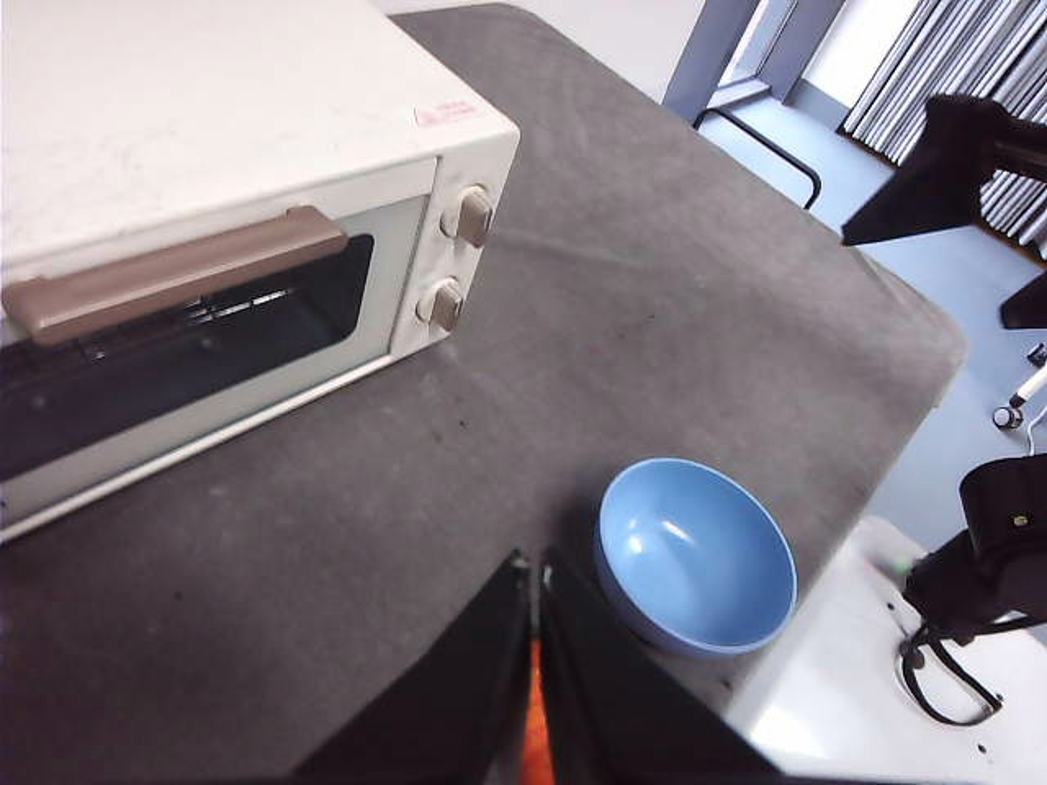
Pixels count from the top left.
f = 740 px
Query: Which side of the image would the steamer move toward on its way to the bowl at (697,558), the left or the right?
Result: right
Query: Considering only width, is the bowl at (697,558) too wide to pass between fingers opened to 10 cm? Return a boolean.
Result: True
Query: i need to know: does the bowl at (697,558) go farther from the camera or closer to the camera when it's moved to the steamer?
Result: closer
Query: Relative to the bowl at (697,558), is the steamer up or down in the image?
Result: up
